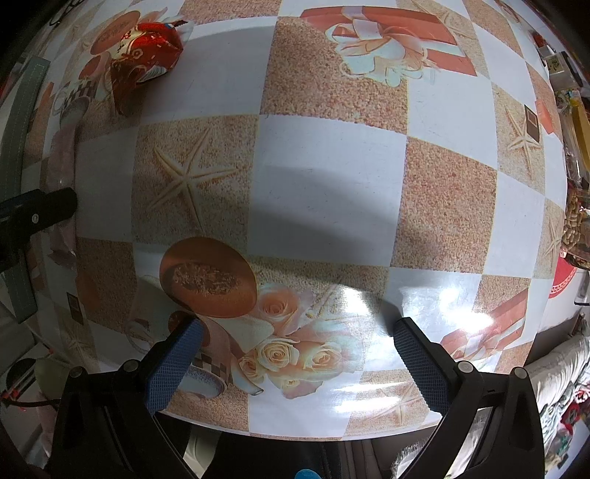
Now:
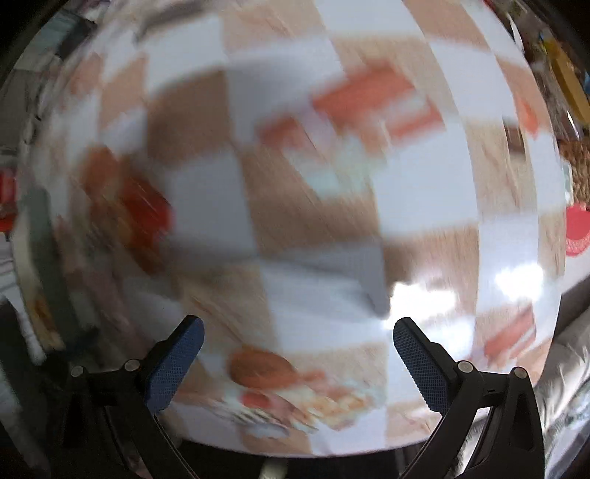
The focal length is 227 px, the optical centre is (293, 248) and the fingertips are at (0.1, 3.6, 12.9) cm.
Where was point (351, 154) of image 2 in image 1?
[391, 55]
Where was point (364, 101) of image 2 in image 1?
[411, 28]
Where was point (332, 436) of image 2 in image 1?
[280, 405]
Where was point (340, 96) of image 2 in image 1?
[390, 17]
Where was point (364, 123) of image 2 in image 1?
[408, 41]
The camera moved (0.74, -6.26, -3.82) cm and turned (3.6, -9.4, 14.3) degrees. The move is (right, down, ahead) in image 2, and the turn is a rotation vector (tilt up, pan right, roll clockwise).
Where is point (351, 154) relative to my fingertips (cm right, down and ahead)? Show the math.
Same point in image 1: (391, 55)
Lens distortion: too large to triangulate
Estimated depth ~ 12.1 cm
Right of the camera ~ 3.3 cm
Down from the camera ~ -5.5 cm
From the fingertips = (right, down, depth) - fingertips = (3.3, -5.5, 12.1) - (0.1, 3.6, 12.9) = (3.2, -9.1, -0.8) cm
Would closing now pinch that exact spot? no
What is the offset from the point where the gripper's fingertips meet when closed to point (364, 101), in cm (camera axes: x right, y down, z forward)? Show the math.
Same point in image 1: (411, 28)
Lens distortion: too large to triangulate
Estimated depth ~ 11.1 cm
Right of the camera ~ 4.3 cm
Down from the camera ~ -8.9 cm
From the fingertips = (right, down, depth) - fingertips = (4.3, -8.9, 11.1) - (0.1, 3.6, 12.9) = (4.2, -12.5, -1.8) cm
Would closing now pinch that exact spot? no
